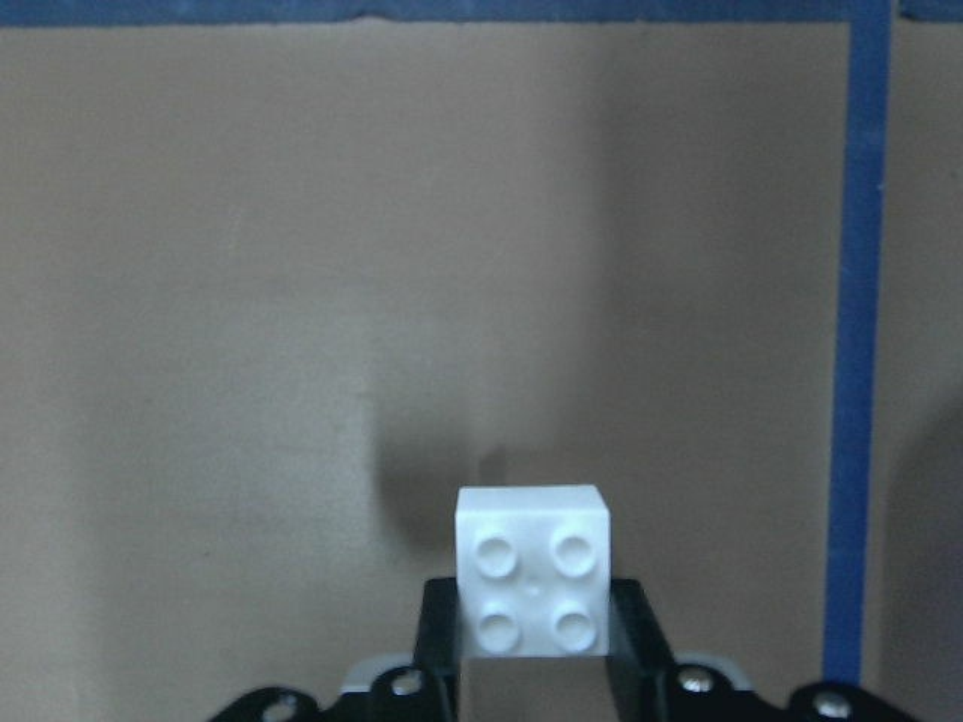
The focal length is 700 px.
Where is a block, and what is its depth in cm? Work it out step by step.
Position in the image: (533, 545)
Edges: (533, 488), (533, 656)
Apparent size = 656 - 488 = 168 px
True size: about 3.4 cm
Depth = focal length * true size / apparent size = 700 * 3.4 / 168 = 14.2 cm
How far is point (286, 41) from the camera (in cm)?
16.9
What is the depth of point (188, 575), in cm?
18.2
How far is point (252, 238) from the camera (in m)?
0.17
